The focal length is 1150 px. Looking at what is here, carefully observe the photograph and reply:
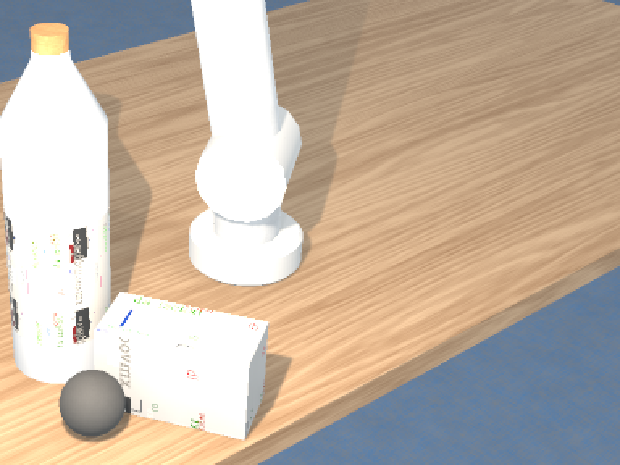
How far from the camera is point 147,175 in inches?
52.21

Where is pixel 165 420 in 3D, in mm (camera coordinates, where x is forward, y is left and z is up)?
(956, 121, -157)

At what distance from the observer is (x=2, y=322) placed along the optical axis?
105.8 centimetres

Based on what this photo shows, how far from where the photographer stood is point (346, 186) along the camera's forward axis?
4.386 ft

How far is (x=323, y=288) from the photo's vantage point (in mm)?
1151

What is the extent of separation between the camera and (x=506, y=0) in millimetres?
1928

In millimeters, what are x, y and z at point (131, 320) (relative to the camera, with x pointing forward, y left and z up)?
(944, 148, -73)

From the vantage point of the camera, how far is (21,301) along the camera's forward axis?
0.954m

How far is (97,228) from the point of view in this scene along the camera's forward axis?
3.061 ft

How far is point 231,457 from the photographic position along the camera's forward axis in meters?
0.936

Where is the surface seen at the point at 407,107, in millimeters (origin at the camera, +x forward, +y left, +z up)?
(1538, -128, 166)

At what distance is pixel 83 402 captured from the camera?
0.902 m

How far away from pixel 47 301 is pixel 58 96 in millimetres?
181
